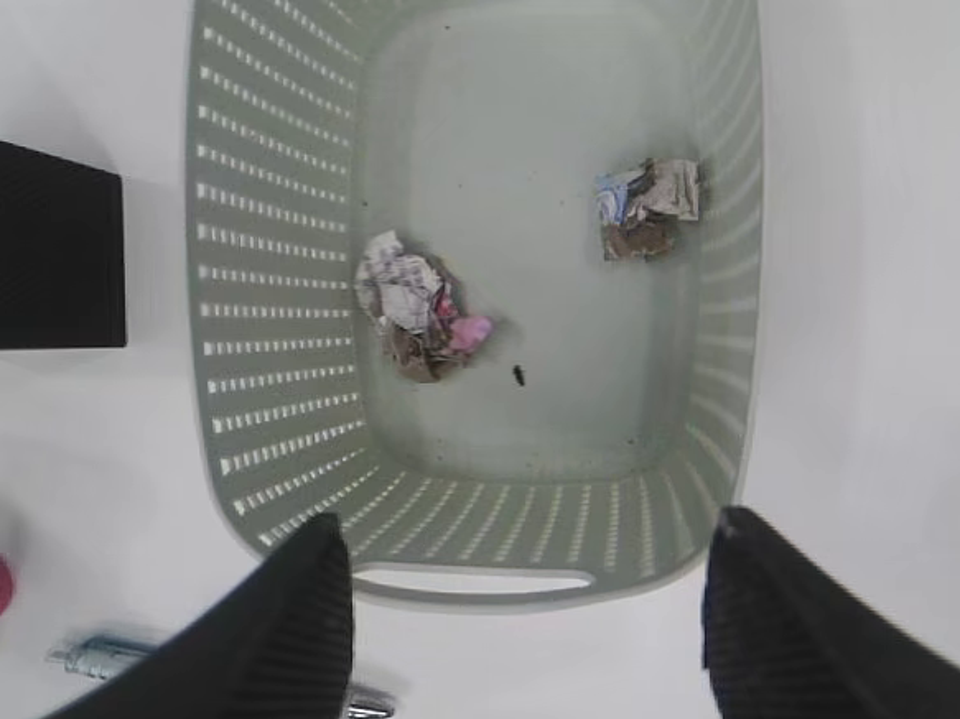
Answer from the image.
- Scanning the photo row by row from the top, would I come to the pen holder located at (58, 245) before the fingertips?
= yep
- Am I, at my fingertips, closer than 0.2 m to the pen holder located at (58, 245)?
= nope
